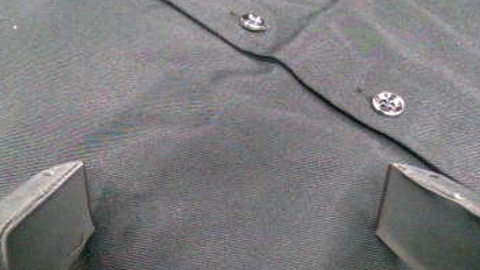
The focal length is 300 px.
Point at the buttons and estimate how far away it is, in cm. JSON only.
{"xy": [387, 102], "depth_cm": 11.2}
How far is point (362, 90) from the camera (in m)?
0.12
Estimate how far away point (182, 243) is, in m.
0.09
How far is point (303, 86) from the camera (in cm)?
11.6
